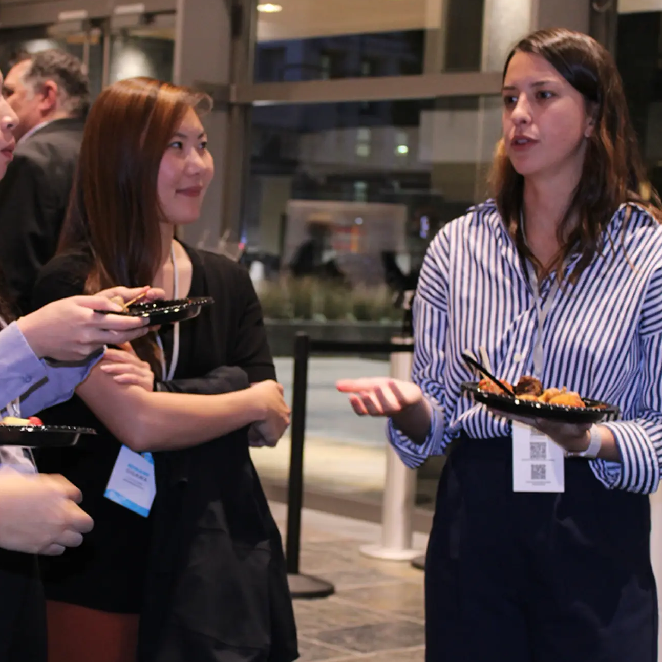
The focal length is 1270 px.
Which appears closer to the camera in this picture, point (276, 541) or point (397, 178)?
point (276, 541)

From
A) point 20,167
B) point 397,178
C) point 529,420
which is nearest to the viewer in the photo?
point 529,420

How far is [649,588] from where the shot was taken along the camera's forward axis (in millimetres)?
2265

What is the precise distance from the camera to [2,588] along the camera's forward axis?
2.11 m

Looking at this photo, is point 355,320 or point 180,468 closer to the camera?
point 180,468

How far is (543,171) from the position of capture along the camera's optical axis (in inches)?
95.3

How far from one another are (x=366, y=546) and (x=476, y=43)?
2661 mm

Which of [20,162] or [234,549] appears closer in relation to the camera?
[234,549]

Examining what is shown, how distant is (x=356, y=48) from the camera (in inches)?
282

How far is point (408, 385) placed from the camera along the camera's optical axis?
7.54 ft

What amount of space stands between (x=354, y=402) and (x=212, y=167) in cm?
80

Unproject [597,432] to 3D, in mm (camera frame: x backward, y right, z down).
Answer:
(-2192, 459, 176)

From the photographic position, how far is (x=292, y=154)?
756cm

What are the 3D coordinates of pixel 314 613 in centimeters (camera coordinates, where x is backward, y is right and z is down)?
(-529, -7, 117)

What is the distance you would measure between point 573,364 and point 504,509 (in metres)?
0.29

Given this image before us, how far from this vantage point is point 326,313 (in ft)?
24.6

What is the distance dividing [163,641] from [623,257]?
1.14m

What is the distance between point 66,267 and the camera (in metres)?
2.63

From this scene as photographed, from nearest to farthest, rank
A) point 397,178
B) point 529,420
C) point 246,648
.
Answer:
point 529,420 → point 246,648 → point 397,178

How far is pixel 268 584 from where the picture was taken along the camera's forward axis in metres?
2.60

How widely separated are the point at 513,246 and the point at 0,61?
721 cm

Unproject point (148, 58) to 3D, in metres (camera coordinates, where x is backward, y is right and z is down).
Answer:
(-8.22, -1.18, -1.76)

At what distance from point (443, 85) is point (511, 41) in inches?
17.5
